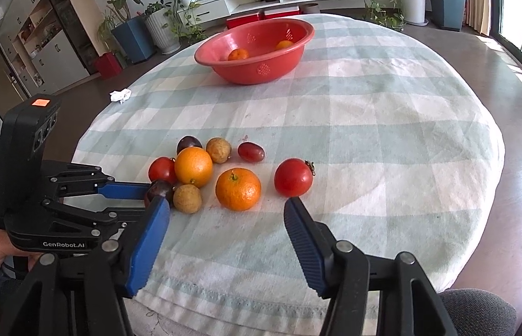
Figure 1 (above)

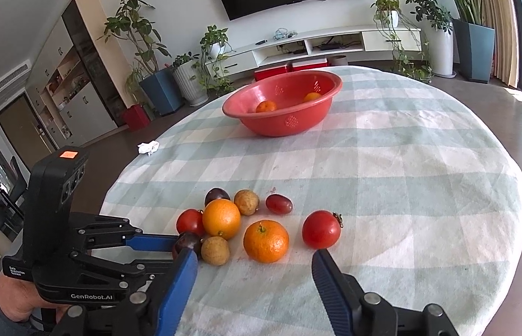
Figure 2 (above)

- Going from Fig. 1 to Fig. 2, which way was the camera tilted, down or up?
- Up
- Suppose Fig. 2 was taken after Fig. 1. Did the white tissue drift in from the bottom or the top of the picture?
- The top
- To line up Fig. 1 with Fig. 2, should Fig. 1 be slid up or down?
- Down
